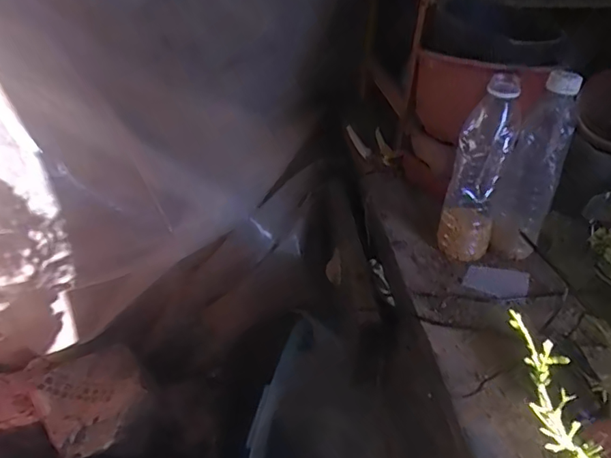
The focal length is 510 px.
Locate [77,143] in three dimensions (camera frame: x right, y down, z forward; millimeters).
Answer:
(-312, -117, 702)

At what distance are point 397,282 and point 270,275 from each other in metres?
0.28

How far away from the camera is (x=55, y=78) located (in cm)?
57.8

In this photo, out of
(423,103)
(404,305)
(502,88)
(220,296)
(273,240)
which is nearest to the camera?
(502,88)

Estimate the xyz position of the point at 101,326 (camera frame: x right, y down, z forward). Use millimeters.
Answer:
(-321, 154, 811)

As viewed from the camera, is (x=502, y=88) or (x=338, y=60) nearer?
(x=502, y=88)

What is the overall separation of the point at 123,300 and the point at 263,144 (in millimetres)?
329

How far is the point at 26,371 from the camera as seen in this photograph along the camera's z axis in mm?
898

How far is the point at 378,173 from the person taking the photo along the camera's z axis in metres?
0.73

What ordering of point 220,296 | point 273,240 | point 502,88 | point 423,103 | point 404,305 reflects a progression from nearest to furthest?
point 502,88 < point 404,305 < point 423,103 < point 273,240 < point 220,296

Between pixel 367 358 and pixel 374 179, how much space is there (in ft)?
0.82

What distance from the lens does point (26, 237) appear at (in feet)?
1.93

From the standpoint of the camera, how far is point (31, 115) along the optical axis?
626mm

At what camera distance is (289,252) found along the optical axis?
31.35 inches

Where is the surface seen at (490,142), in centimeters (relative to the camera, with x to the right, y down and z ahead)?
(19.0, -8.9, 52.9)

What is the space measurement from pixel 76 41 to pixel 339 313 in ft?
1.58

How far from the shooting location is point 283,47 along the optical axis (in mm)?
836

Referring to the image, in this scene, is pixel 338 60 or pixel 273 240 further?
pixel 338 60

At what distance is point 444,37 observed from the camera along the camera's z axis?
24.38 inches

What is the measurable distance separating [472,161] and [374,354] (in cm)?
25.9

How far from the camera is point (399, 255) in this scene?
0.61 m

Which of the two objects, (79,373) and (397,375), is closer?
(397,375)

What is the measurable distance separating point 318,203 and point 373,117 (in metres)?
0.16
